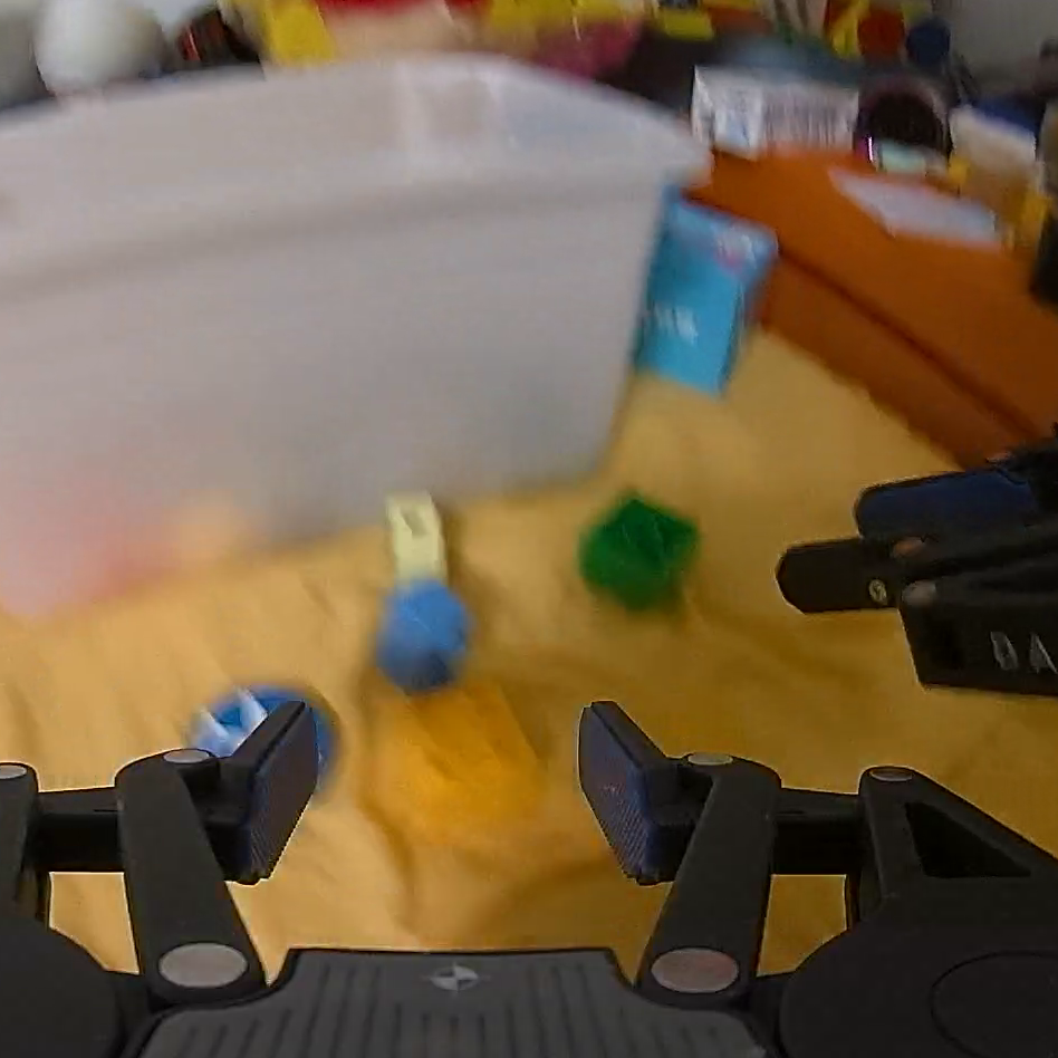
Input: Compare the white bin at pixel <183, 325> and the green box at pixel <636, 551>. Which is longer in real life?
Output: The white bin.
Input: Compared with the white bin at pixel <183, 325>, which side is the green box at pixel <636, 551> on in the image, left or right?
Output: Right.
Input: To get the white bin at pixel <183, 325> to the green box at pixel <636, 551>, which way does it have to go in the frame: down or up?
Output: Down.
